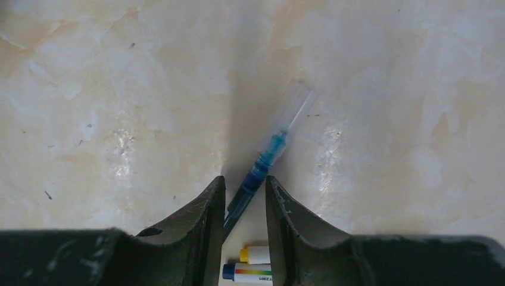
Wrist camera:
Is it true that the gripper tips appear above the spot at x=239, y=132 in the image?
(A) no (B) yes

(A) no

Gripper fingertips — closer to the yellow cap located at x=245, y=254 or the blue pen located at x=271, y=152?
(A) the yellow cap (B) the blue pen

(B) the blue pen

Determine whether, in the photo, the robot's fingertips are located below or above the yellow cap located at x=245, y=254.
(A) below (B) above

(B) above

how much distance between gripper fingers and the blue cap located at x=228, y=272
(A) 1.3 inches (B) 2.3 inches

(B) 2.3 inches

